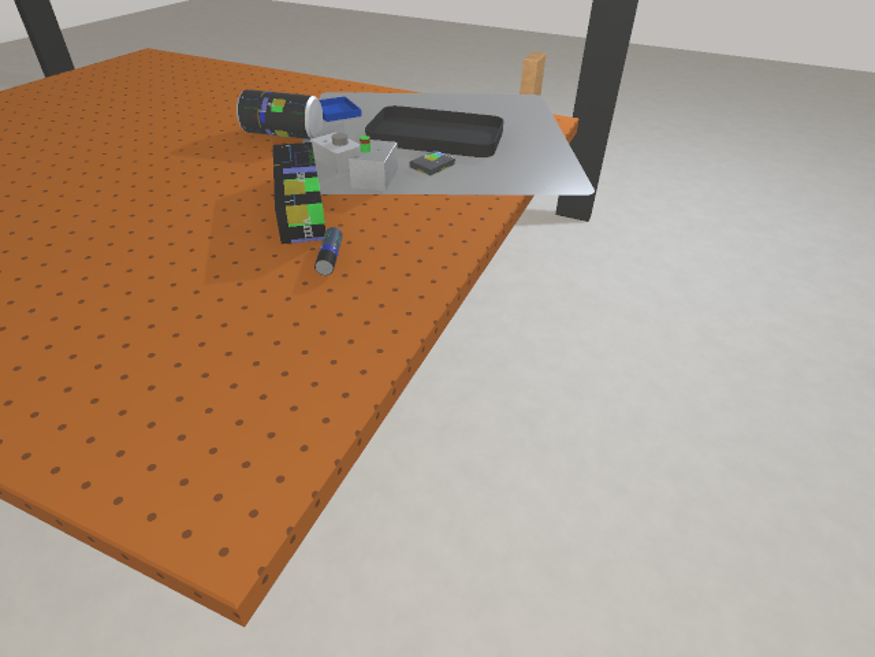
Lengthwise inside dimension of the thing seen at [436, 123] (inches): 8
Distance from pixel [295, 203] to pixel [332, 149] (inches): 8
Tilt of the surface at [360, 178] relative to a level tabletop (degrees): 90
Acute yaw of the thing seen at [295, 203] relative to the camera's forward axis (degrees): 14
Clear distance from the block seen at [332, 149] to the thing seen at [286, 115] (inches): 2
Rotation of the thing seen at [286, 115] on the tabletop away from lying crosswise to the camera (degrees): 12
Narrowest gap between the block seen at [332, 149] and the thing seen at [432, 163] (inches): 3
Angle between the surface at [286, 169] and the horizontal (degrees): 0
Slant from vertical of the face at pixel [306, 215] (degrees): 0
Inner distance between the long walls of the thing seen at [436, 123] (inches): 5
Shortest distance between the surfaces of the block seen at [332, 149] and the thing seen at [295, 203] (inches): 1
